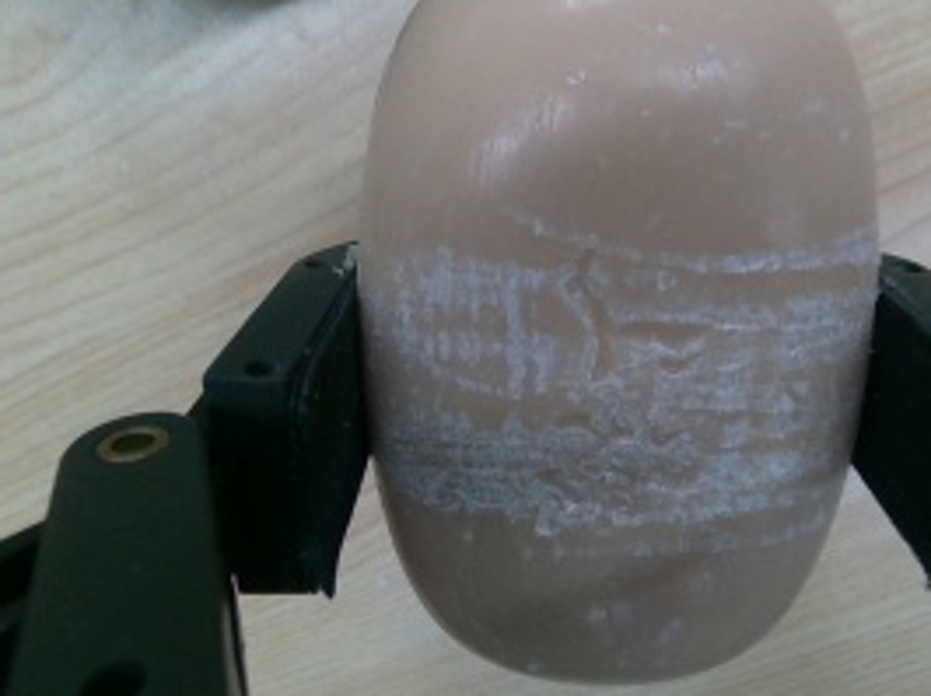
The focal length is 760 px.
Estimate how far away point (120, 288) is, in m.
0.147
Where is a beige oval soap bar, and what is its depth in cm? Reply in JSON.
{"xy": [621, 253], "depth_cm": 7.2}
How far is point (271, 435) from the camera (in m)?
0.069
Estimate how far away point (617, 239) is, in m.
0.071
